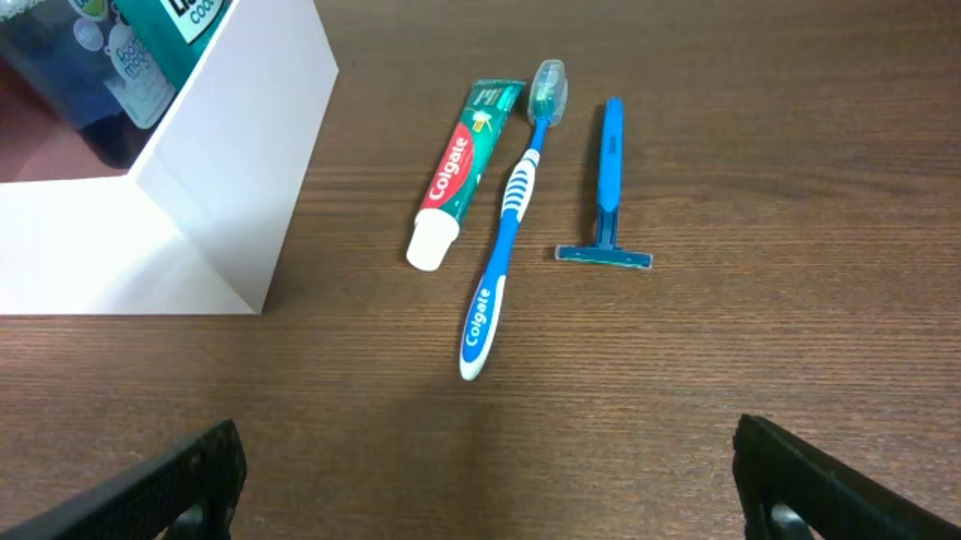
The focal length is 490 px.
After going 0.3m forward, am I still short of the blue razor at x=602, y=254? Write 1 for yes and 0 for no. 0
Is the toothbrush at x=548, y=87 on the gripper's right or left side? right
Which way to the blue razor at x=602, y=254 from the tool tip, left or right? right
With 0.3m more along my pointing direction, would I still be short of the toothbrush at x=548, y=87? Write 1 for yes and 0 for no. 0
The toothbrush at x=548, y=87 relative to the end effector axis, up/down, as seen from the wrist camera in meters? up 0.050m
